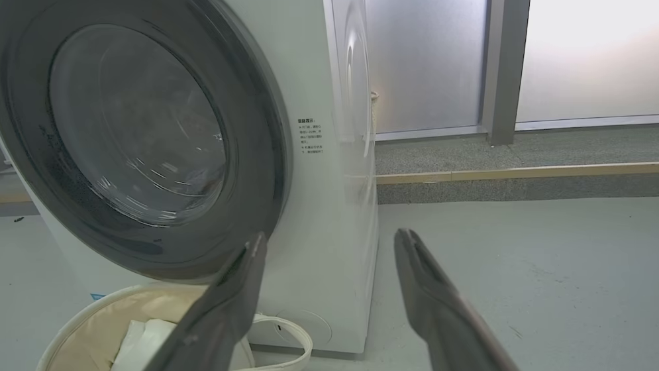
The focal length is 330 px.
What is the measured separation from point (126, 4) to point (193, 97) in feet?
0.443

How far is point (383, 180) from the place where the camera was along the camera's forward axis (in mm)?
1189

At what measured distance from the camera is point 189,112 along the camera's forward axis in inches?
19.86

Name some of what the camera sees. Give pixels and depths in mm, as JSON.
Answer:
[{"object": "basket", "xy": [61, 354], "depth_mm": 502}, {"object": "grey floor", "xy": [570, 289], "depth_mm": 751}, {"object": "washing machine", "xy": [332, 56], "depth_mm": 407}]

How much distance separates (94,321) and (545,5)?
5.052 ft

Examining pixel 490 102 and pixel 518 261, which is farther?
pixel 490 102

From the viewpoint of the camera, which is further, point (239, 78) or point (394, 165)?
point (394, 165)

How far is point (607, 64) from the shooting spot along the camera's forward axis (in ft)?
3.824

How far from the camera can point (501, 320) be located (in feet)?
2.285

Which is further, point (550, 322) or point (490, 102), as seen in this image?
point (490, 102)

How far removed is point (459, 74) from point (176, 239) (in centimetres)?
117.8

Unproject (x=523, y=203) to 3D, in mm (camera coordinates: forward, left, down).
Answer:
(1110, -661, 61)

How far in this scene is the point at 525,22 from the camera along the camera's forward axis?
3.530 ft

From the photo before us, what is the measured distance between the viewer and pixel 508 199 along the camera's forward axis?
1.139 m

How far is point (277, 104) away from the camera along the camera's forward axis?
413 mm

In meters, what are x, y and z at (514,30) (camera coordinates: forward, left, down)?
(1.092, -0.617, -0.517)

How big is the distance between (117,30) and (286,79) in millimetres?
243

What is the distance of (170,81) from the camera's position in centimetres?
48.0
